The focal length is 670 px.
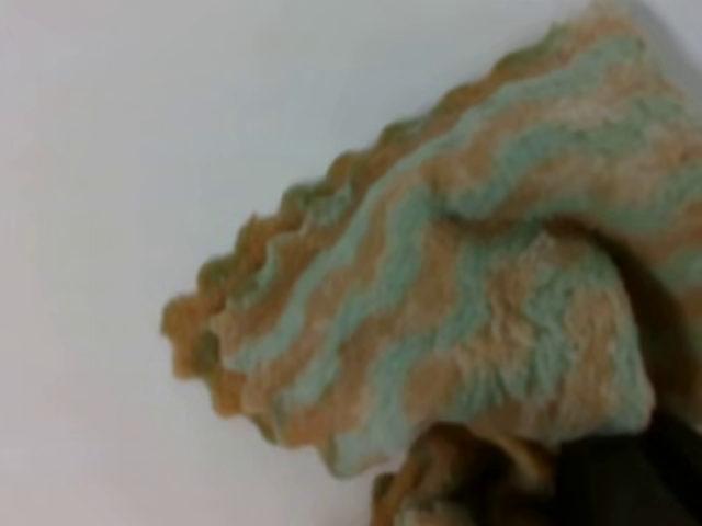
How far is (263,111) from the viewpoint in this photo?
0.135m

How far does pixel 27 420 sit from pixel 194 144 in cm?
7.1

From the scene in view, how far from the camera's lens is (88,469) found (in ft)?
0.486

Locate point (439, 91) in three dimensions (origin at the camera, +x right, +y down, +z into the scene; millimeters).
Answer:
(20, -39, 135)

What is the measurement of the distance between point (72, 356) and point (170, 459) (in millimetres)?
31

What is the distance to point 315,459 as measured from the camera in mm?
145

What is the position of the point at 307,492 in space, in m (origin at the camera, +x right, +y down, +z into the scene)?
(-0.007, 0.046, 0.147)

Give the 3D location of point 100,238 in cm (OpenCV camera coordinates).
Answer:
(-5.0, -0.9, 14.1)

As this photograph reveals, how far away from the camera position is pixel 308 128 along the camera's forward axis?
0.448ft

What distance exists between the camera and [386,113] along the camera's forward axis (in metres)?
0.136

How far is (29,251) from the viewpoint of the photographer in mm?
142

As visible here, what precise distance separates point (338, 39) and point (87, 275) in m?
0.072

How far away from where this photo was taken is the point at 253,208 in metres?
0.139

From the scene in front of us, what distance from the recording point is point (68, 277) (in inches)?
5.61

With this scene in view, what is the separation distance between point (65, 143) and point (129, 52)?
0.90 inches

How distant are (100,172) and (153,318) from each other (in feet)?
0.105

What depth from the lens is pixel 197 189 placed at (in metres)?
0.138
